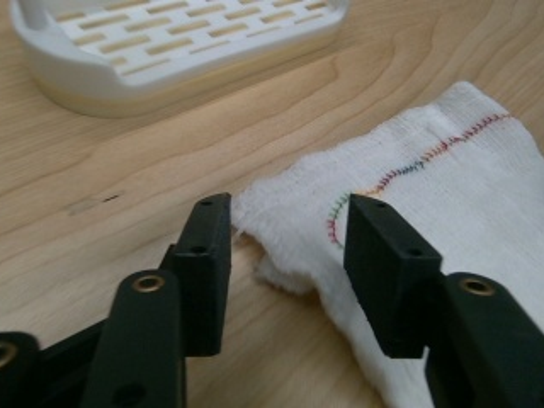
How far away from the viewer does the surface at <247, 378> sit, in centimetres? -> It's about 10cm away.
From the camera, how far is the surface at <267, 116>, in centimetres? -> Roughly 16cm from the viewpoint.
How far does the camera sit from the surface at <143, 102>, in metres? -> The camera is 0.14m from the surface at <143, 102>.
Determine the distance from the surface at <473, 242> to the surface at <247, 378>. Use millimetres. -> They're about 89mm apart.
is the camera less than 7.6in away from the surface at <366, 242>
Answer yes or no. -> Yes.
